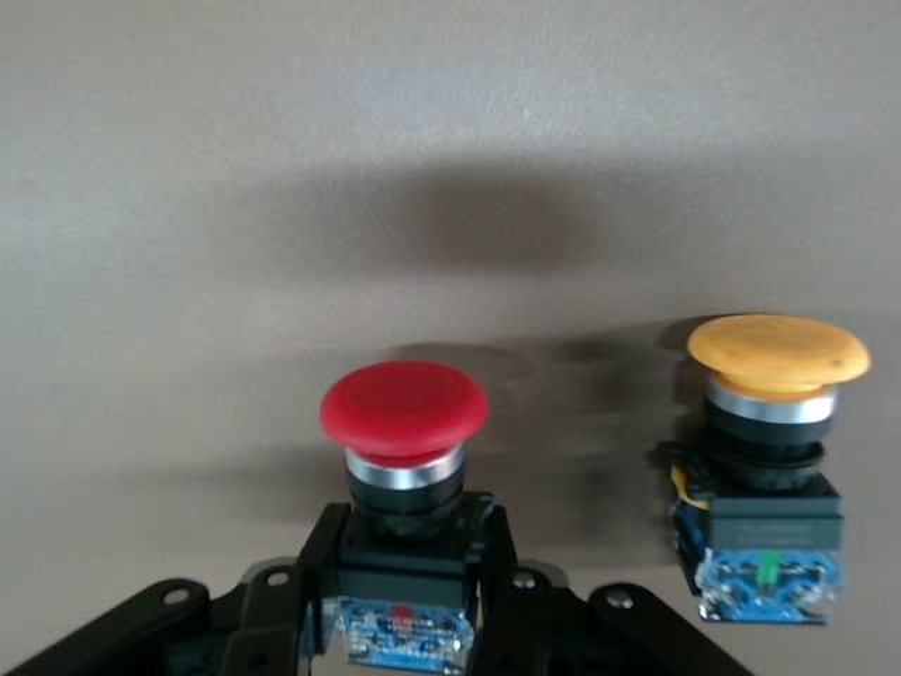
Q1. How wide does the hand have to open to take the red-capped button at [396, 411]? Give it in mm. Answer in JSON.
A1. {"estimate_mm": 38}

